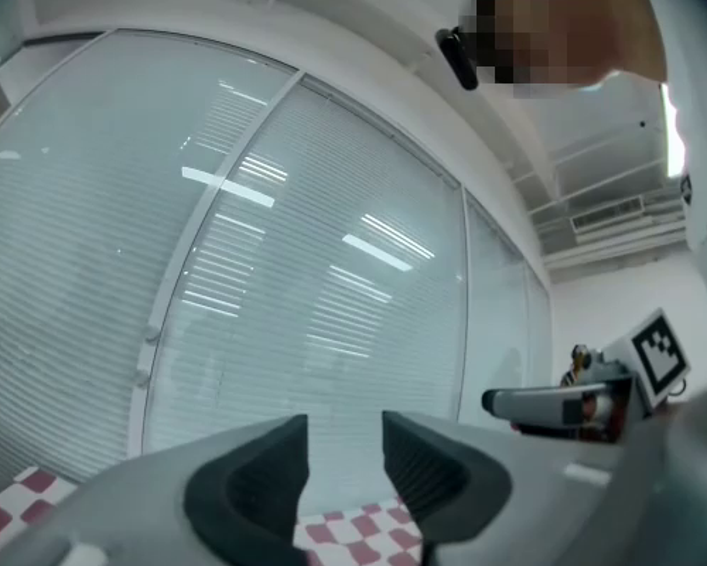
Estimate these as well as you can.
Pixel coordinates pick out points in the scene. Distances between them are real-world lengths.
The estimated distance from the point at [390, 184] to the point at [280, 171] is 50.9 cm.
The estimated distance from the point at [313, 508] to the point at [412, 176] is 144.7 cm.
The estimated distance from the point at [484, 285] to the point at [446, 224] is 45.1 cm.
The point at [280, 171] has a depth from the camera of 64.8 cm.
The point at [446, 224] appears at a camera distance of 112.9 cm.
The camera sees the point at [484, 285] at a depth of 122.3 cm.
